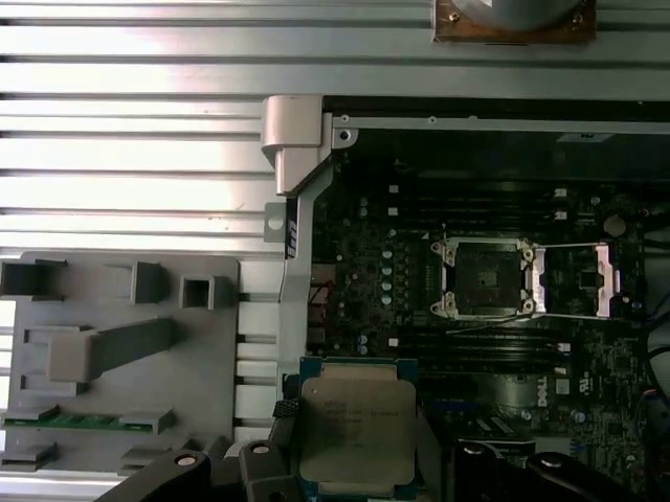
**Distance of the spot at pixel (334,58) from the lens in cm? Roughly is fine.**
~42 centimeters

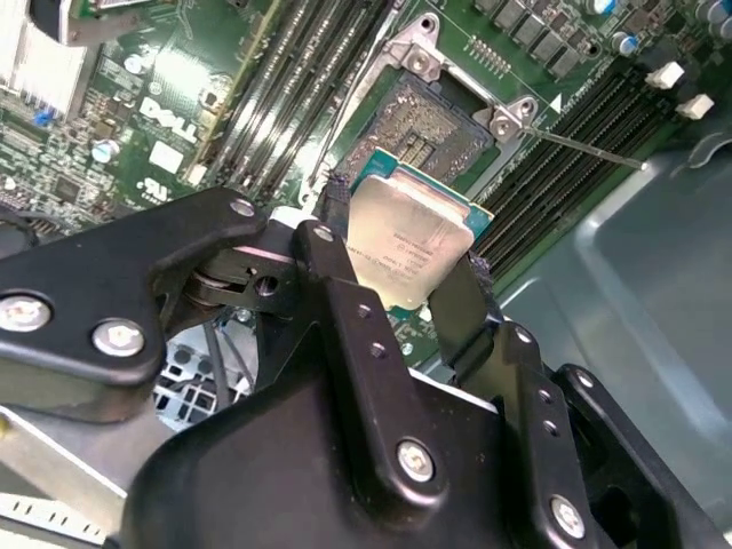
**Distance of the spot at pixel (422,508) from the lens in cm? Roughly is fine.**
~6 centimeters

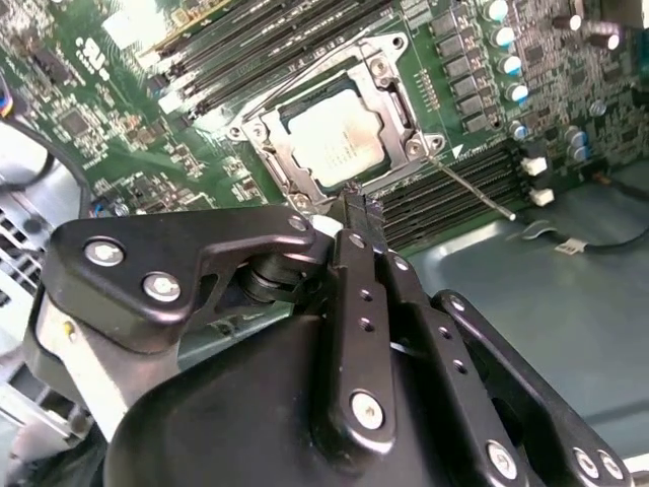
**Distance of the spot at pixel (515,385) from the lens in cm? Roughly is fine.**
~9 centimeters

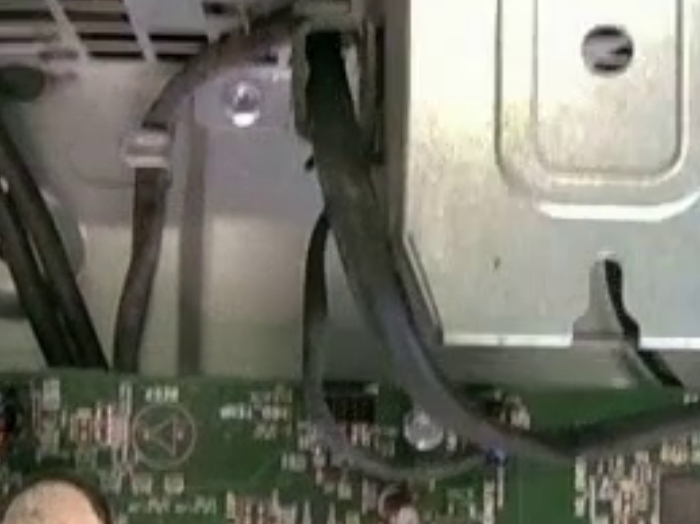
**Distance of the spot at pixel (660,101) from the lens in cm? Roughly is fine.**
~13 centimeters

